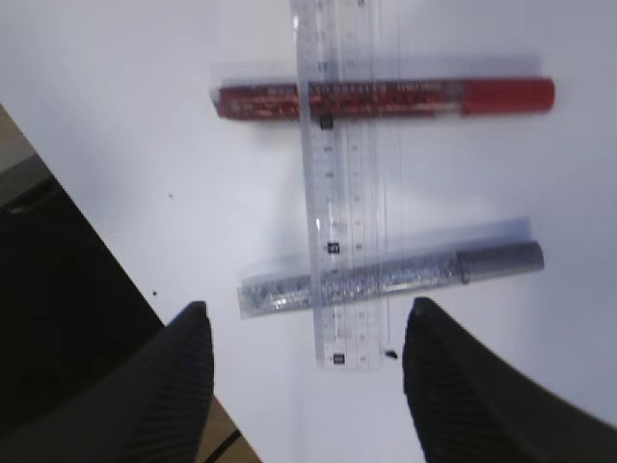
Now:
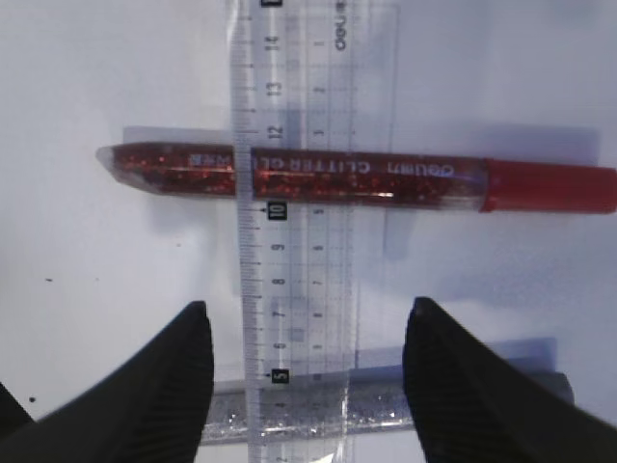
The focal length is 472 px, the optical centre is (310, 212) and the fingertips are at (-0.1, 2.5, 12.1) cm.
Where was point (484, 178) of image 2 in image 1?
[461, 91]
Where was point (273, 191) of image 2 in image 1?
[323, 110]
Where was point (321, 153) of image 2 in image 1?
[353, 82]
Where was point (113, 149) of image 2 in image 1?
[219, 91]
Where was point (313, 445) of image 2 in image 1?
[359, 306]
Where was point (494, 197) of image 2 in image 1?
[469, 104]
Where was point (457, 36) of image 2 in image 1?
out of view
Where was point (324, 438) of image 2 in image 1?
[366, 298]
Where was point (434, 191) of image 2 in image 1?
[429, 100]
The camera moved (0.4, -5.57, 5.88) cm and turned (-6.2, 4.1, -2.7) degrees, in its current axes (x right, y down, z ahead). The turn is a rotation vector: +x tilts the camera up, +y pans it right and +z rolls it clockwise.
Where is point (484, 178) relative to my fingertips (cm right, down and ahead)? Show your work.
Same point in image 1: (461, 91)
Lens distortion: small
Without the rotation = (461, 91) rotated by (6.2, -4.1, 2.7) degrees = (436, 45)
Disparity in y = 45 - 178 = -133 px
Pixels from centre = 45 - 212 = -167 px
Depth = (focal length * move down - pixels from centre * move ahead) / disparity = (472 * (-5.57) - (-167) * 5.88) / (-133) = (-2629.04 - (-981.96)) / (-133) = -1647.08 / (-133) = 12.4 cm
Right of the camera = (x - centre x) * depth / focal length = (484 - 310) * 12.4 / 472 = 4.6 cm
Down from the camera = (y - centre y) * depth / focal length = (178 - 212) * 12.4 / 472 = -0.9 cm
From the fingertips = (right, down, depth) - fingertips = (4.6, -0.9, 12.4) - (-0.1, 2.5, 12.1) = (4.7, -3.4, 0.3) cm
Between the fingers? no
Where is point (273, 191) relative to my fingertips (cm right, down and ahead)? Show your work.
Same point in image 1: (323, 110)
Lens distortion: small
Without the rotation = (323, 110) rotated by (6.2, -4.1, 2.7) degrees = (295, 55)
Disparity in y = 55 - 191 = -136 px
Pixels from centre = 55 - 212 = -157 px
Depth = (focal length * move down - pixels from centre * move ahead) / disparity = (472 * (-5.57) - (-157) * 5.88) / (-136) = (-2629.04 - (-923.16)) / (-136) = -1705.88 / (-136) = 12.5 cm
Right of the camera = (x - centre x) * depth / focal length = (273 - 310) * 12.5 / 472 = -1.0 cm
Down from the camera = (y - centre y) * depth / focal length = (191 - 212) * 12.5 / 472 = -0.6 cm
From the fingertips = (right, down, depth) - fingertips = (-1.0, -0.6, 12.5) - (-0.1, 2.5, 12.1) = (-0.9, -3.1, 0.4) cm
Between the fingers? no
